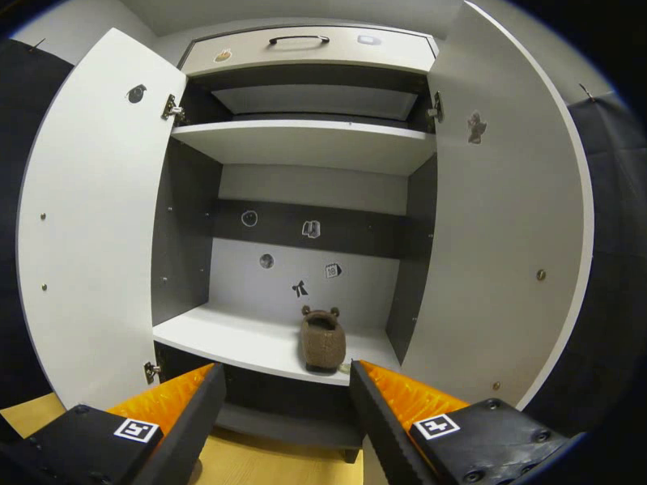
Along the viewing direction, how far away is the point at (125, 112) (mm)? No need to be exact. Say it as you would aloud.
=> Two hundred sixty-five millimetres
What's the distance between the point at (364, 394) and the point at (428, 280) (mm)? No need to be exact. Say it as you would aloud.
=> Two hundred seventy-six millimetres
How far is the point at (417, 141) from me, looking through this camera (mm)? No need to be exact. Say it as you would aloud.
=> Three hundred ninety-one millimetres
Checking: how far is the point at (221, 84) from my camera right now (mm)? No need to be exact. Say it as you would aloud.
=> Four hundred forty-six millimetres
